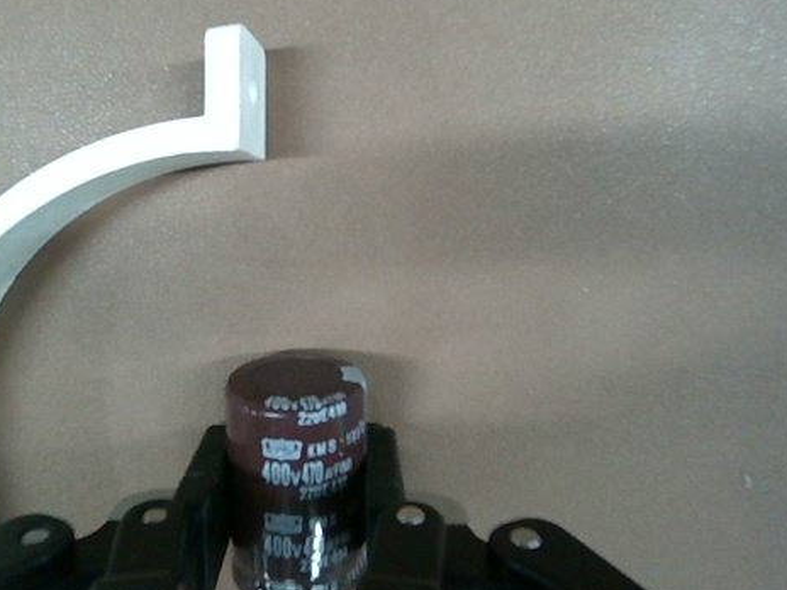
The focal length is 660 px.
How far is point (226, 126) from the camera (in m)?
0.13
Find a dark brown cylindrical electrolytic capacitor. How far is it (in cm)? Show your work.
Position in the image: (294, 406)
Opposite edges: (233, 481), (362, 481)
Size in pixels = 362 - 233 = 129 px
Physical size ≈ 2.7 cm
Depth = focal length · physical size / size in pixels = 660 · 2.7 / 129 = 13.8 cm
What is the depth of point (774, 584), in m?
0.16
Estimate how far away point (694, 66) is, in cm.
14.6
